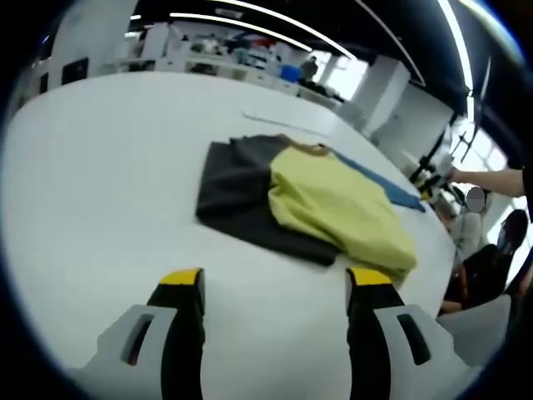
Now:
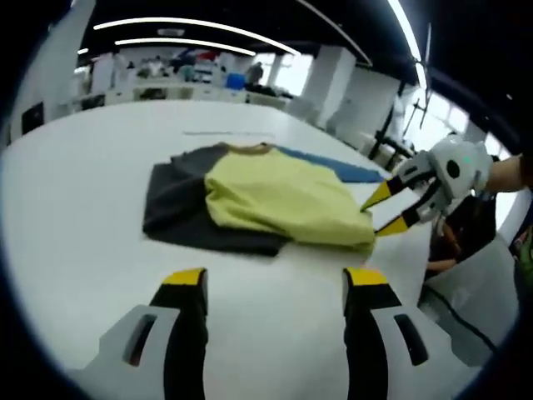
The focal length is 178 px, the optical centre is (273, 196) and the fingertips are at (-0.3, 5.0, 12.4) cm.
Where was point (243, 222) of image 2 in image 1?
[303, 225]
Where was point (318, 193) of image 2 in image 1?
[375, 211]
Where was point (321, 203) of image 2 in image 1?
[377, 223]
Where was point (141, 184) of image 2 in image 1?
[195, 161]
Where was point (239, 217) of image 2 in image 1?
[300, 219]
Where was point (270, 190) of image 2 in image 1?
[332, 197]
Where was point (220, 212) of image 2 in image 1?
[282, 209]
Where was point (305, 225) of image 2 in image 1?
[360, 241]
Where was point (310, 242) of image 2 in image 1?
[361, 258]
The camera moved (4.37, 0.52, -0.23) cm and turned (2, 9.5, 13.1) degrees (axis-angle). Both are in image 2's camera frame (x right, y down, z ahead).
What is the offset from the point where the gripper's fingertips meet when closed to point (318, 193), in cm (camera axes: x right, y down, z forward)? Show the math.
In image 1: (375, 211)
Lens distortion: too large to triangulate
Depth by eye ≈ 24.3 cm
Right of the camera ≈ 6.3 cm
Down from the camera ≈ -0.4 cm
Offset = (right, down, depth) - fingertips = (6.3, -0.4, 24.3) - (-0.3, 5.0, 12.4) = (6.6, -5.4, 11.9) cm
Is that point where the fingertips would close? no
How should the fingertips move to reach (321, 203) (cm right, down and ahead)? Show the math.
In image 1: (377, 223)
Lens distortion: too large to triangulate
Depth by eye ≈ 22.1 cm
Right of the camera ≈ 6.2 cm
Down from the camera ≈ 1.0 cm
Offset = (right, down, depth) - fingertips = (6.2, 1.0, 22.1) - (-0.3, 5.0, 12.4) = (6.5, -4.0, 9.7) cm
Is that point where the fingertips would close? no
